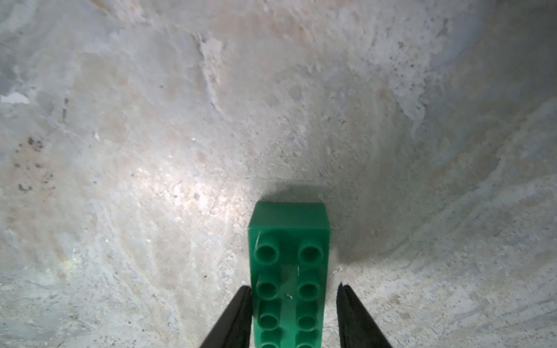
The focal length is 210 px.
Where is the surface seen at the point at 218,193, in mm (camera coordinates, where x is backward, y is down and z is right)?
(-99, 8, -27)

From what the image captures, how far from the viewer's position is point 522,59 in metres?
0.07

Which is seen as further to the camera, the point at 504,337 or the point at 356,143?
the point at 504,337

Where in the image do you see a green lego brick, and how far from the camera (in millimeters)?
(290,274), 87 millimeters

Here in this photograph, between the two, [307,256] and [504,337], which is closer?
[307,256]

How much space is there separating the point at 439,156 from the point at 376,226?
39mm

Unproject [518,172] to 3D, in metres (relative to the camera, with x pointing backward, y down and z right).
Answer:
(-0.088, 0.000, 0.104)

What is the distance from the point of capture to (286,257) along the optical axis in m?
0.08

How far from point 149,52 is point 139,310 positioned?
12.5cm

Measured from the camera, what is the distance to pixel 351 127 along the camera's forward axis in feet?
0.28

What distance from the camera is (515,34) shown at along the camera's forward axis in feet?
0.24

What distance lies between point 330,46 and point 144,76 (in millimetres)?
71

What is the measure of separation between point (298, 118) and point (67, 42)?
0.09m

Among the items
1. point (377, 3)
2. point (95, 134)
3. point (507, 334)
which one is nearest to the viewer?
point (377, 3)

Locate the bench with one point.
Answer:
(142, 134)

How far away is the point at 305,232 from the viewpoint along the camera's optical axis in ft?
0.27

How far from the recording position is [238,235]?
0.346 feet

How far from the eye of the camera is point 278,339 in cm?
9.5

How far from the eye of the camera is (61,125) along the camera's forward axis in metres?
0.09
